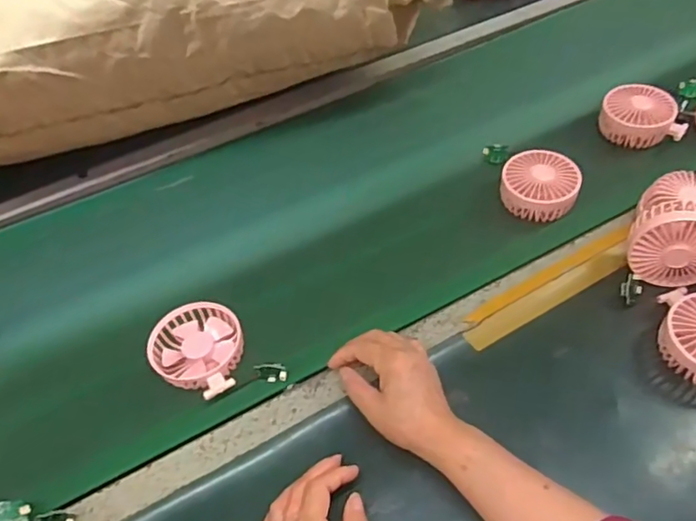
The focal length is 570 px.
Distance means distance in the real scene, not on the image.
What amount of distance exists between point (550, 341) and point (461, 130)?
36.4cm

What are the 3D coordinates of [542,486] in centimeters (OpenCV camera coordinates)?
(15.3, 17.8, 42.1)

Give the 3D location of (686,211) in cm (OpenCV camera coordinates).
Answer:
(32.9, -4.7, 53.5)

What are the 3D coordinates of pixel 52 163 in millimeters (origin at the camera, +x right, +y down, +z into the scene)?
(-393, -126, 798)

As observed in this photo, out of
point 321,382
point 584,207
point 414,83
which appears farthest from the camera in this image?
point 414,83

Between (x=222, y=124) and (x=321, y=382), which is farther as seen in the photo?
(x=222, y=124)

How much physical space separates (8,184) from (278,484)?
1.905 feet

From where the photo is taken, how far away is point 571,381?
522mm

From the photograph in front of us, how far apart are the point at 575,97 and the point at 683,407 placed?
18.52 inches

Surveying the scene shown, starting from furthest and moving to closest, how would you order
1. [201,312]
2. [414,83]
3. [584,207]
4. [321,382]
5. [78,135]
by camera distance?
[414,83] > [78,135] > [584,207] > [201,312] > [321,382]

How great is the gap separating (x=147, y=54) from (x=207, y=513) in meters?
0.549

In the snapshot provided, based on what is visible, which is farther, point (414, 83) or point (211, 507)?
point (414, 83)

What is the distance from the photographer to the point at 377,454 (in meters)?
0.492

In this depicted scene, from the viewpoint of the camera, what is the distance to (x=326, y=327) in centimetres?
58.3

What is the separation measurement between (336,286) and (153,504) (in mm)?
276

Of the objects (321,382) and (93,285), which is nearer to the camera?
(321,382)

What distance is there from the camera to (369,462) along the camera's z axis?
1.601 ft

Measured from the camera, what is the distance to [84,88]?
73.3 cm

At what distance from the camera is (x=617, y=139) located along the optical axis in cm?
74.5

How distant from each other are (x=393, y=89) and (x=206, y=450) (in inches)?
23.48

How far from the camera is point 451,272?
2.067 ft

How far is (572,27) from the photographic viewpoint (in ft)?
3.065

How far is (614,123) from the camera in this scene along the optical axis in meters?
0.737
